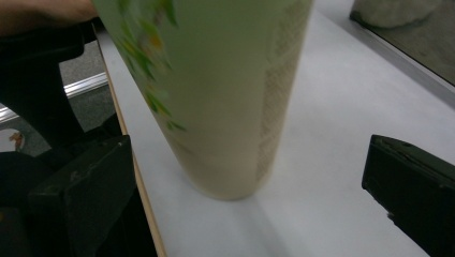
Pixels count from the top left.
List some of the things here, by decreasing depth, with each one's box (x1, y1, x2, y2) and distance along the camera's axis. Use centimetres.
black office chair: [0, 22, 94, 147]; 35.2 cm
green paper cup: [94, 0, 311, 199]; 7.6 cm

